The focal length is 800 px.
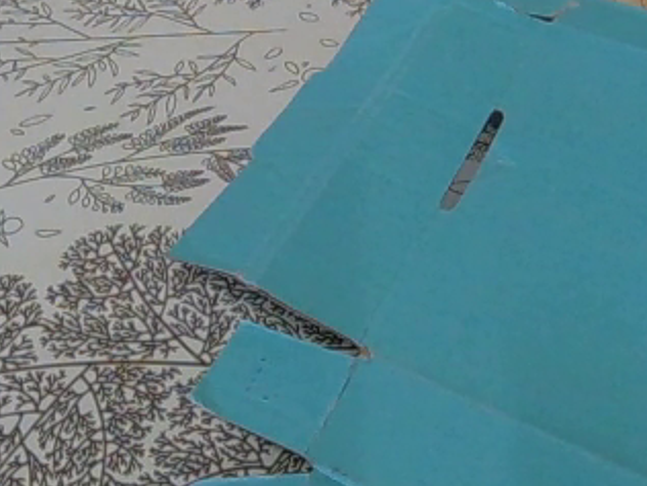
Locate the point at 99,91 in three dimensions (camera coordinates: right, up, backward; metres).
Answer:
(-0.070, 0.047, -0.246)

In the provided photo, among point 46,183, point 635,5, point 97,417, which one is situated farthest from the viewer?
point 635,5

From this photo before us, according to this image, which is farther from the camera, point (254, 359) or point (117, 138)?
point (117, 138)

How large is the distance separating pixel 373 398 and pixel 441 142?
8.0 centimetres

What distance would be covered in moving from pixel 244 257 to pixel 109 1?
12.5 centimetres

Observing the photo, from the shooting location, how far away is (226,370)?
0.188m

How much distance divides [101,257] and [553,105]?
13.5 centimetres

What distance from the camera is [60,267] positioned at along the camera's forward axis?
208mm

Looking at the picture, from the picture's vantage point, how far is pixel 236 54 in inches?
9.99

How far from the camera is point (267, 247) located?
206 millimetres

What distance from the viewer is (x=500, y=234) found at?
8.12 inches

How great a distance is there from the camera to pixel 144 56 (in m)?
0.255

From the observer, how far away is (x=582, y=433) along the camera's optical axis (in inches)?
6.89

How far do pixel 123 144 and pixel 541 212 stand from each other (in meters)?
0.120

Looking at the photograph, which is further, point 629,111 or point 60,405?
point 629,111

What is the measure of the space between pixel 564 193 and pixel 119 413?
4.91 inches

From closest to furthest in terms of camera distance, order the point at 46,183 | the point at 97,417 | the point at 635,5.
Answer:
the point at 97,417
the point at 46,183
the point at 635,5

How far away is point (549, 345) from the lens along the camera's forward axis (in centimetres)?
18.7

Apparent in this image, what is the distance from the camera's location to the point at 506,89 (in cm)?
23.7

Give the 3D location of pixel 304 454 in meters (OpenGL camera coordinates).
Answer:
(-0.004, -0.045, -0.176)

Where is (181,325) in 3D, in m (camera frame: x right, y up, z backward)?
(-0.034, -0.019, -0.197)

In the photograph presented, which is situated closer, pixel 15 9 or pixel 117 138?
pixel 117 138

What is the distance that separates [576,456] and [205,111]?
0.458 ft
